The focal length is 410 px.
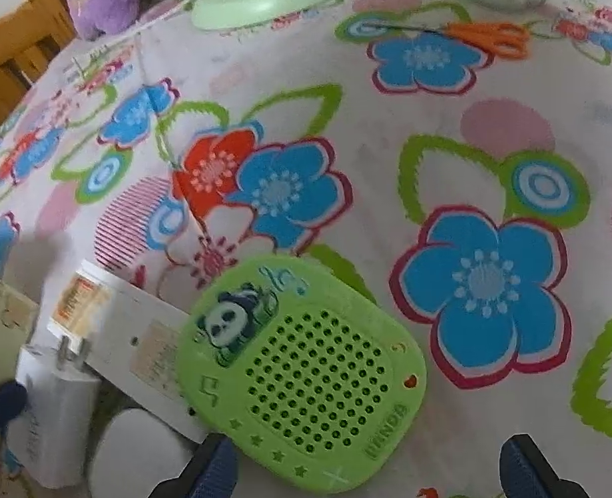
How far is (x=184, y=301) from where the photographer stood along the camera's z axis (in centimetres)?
19.6

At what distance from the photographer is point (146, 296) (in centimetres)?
17.9

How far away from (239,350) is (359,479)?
64 millimetres

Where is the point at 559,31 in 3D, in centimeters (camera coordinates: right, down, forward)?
(19.1, -19.1, 25.5)

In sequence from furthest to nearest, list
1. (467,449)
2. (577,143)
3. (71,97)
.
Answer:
(71,97), (577,143), (467,449)

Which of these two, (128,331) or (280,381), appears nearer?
(280,381)

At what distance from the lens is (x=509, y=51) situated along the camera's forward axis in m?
0.246

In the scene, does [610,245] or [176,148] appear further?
[176,148]

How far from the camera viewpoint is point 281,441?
0.133m

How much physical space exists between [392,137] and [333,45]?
0.121 m

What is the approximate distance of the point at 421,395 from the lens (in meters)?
0.140

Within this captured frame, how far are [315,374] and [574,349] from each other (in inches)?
4.18

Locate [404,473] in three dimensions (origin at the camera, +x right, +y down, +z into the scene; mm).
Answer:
(35, 82, 131)

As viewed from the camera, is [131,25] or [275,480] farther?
[131,25]

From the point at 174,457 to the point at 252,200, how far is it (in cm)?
13.3

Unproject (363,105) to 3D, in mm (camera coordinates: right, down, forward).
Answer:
(32, -89, 238)

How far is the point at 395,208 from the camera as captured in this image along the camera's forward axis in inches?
7.57

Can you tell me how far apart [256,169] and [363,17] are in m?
0.183

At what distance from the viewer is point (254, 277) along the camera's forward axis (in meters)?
0.157

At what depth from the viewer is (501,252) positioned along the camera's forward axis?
0.550ft

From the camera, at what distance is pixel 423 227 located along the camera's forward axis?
183 mm

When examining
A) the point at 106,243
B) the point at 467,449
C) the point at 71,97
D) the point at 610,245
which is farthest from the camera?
the point at 71,97

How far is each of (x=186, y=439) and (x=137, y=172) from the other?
0.184 meters
